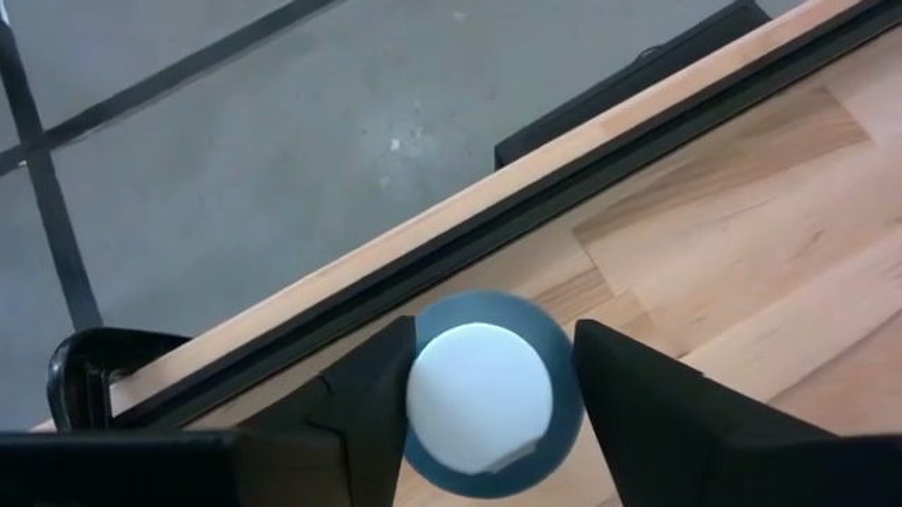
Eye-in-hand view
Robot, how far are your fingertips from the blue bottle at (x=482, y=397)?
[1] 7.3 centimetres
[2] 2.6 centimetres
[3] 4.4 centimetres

2

